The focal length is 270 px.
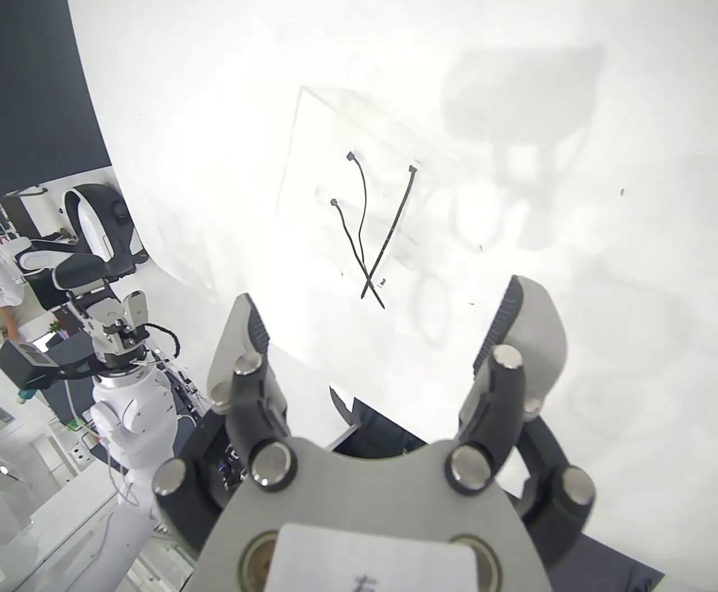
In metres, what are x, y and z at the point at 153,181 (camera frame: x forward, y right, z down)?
(0.352, -0.298, -0.144)

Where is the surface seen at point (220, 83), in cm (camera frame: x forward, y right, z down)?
(21.4, -12.5, -17.1)

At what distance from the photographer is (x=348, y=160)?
0.194 meters

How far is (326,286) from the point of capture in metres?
0.277

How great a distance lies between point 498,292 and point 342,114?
0.163 meters

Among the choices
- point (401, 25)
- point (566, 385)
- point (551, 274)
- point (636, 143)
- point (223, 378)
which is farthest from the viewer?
point (566, 385)

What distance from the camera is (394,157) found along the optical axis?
176 millimetres

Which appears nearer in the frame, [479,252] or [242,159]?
[479,252]

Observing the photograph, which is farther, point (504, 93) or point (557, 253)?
point (557, 253)

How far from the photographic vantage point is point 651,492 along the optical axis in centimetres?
20.4

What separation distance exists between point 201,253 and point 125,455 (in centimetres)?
37.2

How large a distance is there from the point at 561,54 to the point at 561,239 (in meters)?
0.091

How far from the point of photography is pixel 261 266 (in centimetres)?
31.9

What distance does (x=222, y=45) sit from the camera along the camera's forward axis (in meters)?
0.195

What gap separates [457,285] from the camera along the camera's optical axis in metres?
0.201

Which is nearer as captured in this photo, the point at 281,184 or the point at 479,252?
the point at 479,252

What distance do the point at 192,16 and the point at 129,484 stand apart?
758mm

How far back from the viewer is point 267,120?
210 millimetres

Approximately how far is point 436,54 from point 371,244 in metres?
0.127

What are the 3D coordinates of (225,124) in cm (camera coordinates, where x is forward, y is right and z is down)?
(23.5, -13.0, -14.7)

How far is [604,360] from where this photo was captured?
173 millimetres

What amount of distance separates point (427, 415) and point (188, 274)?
429mm

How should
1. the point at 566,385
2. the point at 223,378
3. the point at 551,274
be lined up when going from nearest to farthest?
the point at 223,378, the point at 551,274, the point at 566,385
